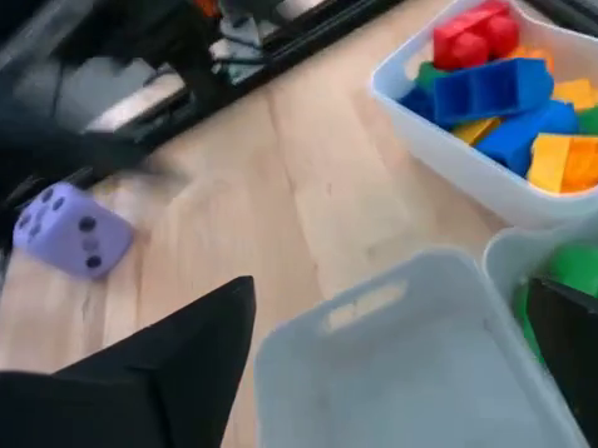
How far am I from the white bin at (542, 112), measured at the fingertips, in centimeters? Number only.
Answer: 19.1
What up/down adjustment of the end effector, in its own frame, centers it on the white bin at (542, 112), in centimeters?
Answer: up 3.4
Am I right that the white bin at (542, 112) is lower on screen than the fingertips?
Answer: no
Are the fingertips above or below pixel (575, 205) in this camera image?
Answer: below
